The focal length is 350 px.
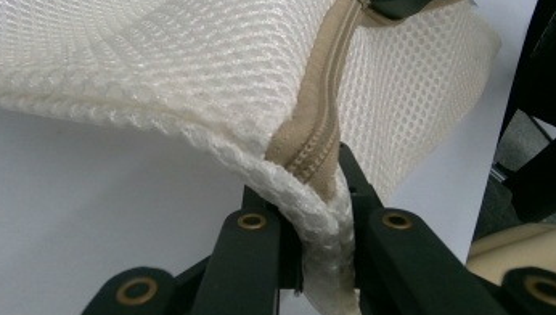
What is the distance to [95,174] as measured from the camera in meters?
0.12

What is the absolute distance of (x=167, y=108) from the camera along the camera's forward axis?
0.07m

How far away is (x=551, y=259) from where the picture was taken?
21.2 centimetres

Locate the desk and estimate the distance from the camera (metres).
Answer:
(49, 219), 0.106 metres

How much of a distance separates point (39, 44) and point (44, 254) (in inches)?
2.72

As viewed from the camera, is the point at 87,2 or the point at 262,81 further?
the point at 87,2

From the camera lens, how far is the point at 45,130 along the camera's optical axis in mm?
118

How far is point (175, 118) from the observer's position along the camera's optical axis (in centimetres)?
7.0

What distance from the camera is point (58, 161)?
11.5 cm

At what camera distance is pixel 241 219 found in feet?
0.22

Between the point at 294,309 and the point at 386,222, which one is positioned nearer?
the point at 386,222

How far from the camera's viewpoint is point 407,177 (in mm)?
166

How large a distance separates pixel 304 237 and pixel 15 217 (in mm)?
90

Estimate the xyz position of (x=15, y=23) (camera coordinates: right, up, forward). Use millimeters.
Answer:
(-89, 45, 113)

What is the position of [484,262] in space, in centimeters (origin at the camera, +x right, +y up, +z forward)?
(12.8, -6.5, 22.0)

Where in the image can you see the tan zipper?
[325, 114]

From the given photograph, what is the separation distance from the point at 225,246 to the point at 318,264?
0.081 ft

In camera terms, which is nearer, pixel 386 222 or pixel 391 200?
pixel 386 222

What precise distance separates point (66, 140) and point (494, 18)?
322 millimetres
